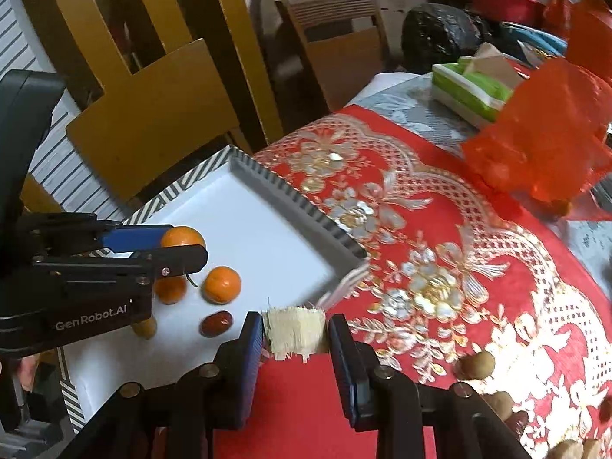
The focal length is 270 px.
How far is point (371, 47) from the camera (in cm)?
65.1
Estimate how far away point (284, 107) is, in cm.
78.4
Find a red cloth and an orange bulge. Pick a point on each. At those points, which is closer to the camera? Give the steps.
Red cloth: pixel (279, 452), depth ≈ 15.9 cm
Orange bulge: pixel (223, 282), depth ≈ 21.5 cm
Comparison: 15.9 < 21.5
Answer: red cloth
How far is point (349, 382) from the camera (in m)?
0.07
